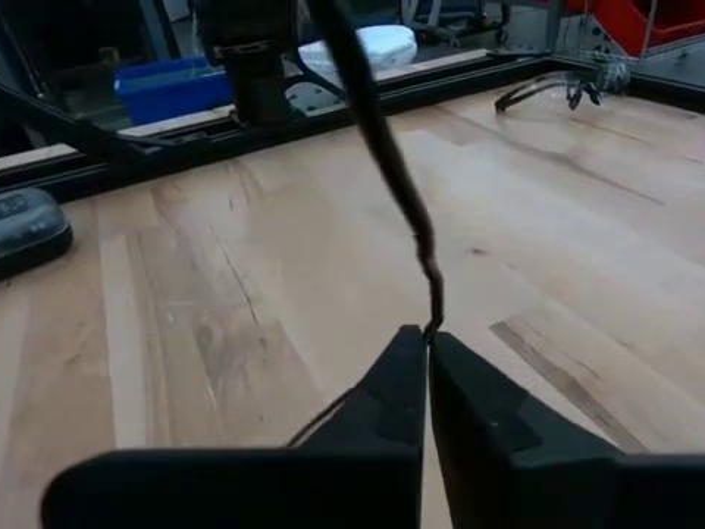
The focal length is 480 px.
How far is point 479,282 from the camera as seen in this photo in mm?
269

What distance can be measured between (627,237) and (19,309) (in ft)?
1.248

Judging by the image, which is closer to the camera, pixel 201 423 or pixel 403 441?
pixel 403 441

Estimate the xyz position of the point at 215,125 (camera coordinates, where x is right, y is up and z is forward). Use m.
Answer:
(-0.142, 0.144, 0.504)

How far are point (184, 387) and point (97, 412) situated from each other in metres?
0.039

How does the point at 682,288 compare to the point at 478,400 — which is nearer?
the point at 478,400

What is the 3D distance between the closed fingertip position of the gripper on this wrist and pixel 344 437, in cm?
5.2

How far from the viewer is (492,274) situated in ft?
0.899

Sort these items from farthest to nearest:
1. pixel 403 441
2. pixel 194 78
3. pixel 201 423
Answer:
pixel 194 78
pixel 201 423
pixel 403 441

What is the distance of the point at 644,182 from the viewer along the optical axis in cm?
33.9

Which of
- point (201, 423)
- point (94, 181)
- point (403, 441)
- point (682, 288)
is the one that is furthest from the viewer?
point (94, 181)

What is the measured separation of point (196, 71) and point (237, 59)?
1.545 metres

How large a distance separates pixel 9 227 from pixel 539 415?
377 millimetres

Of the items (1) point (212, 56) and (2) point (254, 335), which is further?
(1) point (212, 56)

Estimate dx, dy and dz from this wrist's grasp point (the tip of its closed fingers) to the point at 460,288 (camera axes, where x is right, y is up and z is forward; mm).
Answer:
(44, 5, 160)

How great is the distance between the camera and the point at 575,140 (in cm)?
41.7

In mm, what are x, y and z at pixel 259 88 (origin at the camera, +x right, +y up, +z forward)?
(-89, 169, 463)

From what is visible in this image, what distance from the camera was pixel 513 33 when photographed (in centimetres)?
396.8

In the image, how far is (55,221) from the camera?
0.346m

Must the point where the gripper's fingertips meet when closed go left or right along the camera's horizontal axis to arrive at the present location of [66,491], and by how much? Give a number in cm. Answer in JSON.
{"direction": "left", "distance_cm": 3.9}

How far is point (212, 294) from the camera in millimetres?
292

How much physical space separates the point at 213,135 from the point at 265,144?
0.049m

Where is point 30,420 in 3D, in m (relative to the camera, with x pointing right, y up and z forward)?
(-0.149, -0.073, 0.228)

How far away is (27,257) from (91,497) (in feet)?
1.193

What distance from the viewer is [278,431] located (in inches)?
8.08

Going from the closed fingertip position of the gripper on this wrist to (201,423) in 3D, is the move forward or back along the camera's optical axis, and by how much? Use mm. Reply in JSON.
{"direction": "forward", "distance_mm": 106}

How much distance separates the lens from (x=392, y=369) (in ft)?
0.267
